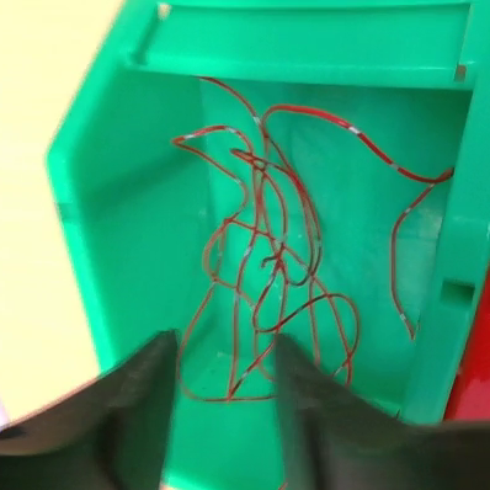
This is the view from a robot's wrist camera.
Distance of the green plastic bin seen at x=426, y=68 from the gripper fingertips in inches? ~3.6 in.
